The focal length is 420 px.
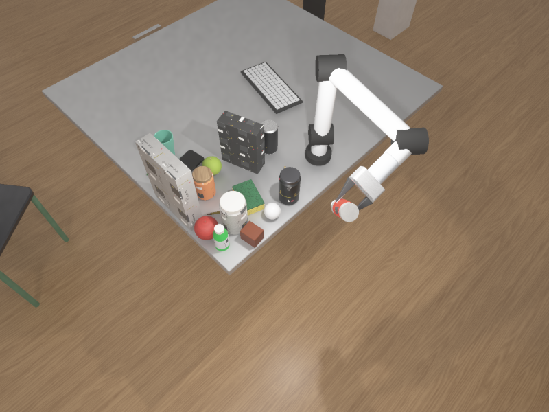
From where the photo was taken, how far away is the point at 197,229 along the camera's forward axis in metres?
1.356

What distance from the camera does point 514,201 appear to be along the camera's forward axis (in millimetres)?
2542

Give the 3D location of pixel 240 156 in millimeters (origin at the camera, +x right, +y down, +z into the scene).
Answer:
(-122, -177, 1528)

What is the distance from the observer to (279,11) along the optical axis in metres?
2.155

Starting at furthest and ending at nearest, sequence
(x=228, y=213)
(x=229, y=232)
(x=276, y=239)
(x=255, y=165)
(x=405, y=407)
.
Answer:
(x=276, y=239)
(x=405, y=407)
(x=255, y=165)
(x=229, y=232)
(x=228, y=213)

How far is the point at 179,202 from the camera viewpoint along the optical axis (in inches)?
51.53

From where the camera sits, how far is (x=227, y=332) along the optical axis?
2088 mm

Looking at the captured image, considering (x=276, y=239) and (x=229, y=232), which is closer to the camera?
(x=229, y=232)

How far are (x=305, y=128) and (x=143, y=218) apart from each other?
1227 mm

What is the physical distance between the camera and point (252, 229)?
4.506 ft

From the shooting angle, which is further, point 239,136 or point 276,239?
point 276,239

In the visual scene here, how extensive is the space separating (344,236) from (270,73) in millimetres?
1013

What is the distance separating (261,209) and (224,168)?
23.5 centimetres

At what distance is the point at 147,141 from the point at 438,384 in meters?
1.674

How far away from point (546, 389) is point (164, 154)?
6.528ft

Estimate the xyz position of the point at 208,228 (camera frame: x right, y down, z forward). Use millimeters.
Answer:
(-211, 71, 1352)

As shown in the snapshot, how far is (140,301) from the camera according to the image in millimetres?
2177

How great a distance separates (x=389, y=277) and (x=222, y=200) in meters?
1.277

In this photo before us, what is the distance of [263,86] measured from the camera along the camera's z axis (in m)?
1.810

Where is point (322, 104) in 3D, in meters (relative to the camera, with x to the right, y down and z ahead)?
(0.153, -0.325, 1.363)

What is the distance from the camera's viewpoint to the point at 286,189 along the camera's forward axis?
4.612 ft

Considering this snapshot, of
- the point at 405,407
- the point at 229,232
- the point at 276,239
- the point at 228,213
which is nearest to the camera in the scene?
the point at 228,213
